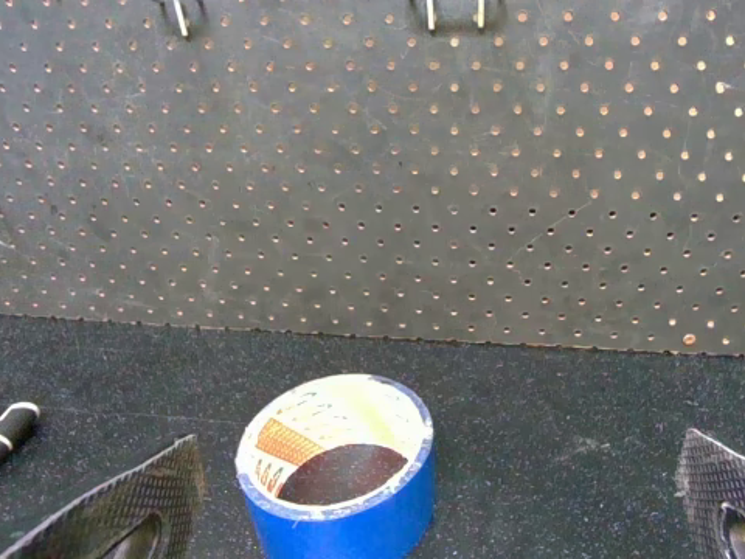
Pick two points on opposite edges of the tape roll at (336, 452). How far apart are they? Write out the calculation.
Actual size ≈ 8.8 cm
Edges: (236, 466), (432, 466)
Apparent size = 432 - 236 = 196 px
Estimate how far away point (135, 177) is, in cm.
35.7
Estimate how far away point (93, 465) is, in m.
0.291
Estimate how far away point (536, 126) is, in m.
0.307
